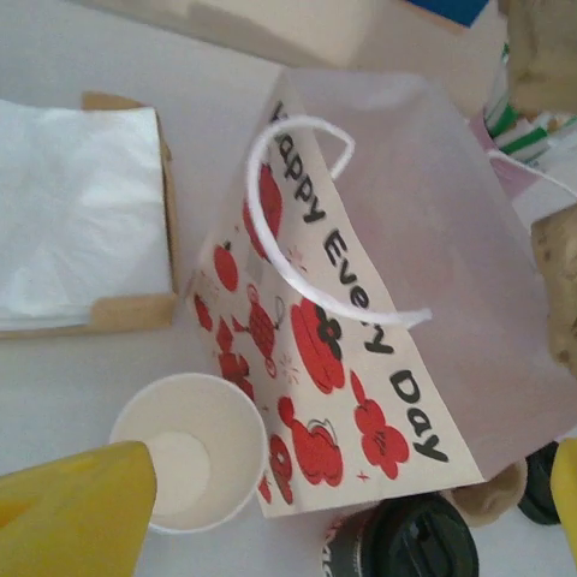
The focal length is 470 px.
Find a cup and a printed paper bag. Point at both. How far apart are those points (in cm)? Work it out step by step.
Cup: pixel (202, 429), depth: about 35.2 cm
Printed paper bag: pixel (381, 409), depth: about 22.4 cm
Gap across the image: about 13.3 cm
Depth gap = 35.2 - 22.4 = 12.8 cm
Distance = sqrt(gap across the image^2 + depth gap^2) = sqrt(13.3^2 + 12.8^2) = 18.5 cm
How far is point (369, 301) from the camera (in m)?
0.208
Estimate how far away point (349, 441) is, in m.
0.255
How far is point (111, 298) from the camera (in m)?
0.356
